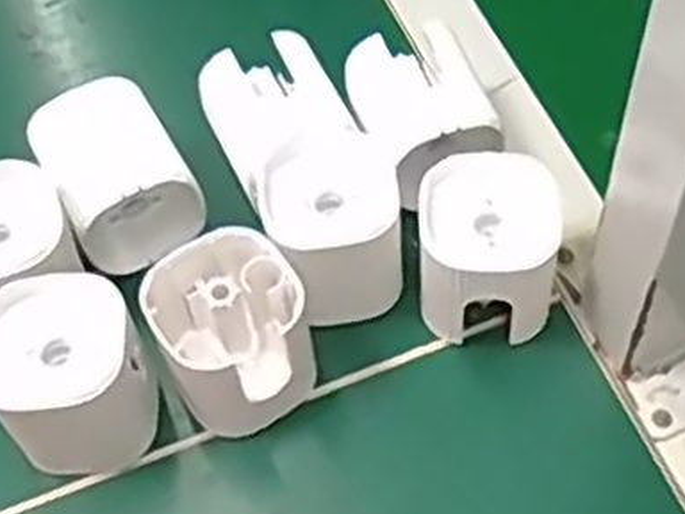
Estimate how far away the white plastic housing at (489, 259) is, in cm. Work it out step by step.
Opposite edges: (509, 152), (510, 345)
Real size ≈ 7.9 cm
Size in pixels = √((510 − 509)² + (345 − 152)²) = 193 px
Focal length ≈ 1130 px
Distance from the camera = focal length × real size ÷ size in pixels = 1130 × 7.9 ÷ 193 = 46.3 cm
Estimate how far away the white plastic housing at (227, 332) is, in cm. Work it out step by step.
Opposite edges: (193, 240), (277, 421)
Real size ≈ 7.8 cm
Size in pixels = √((277 − 193)² + (421 − 240)²) = 200 px
Distance from the camera = focal length × real size ÷ size in pixels = 1130 × 7.8 ÷ 200 = 44.1 cm
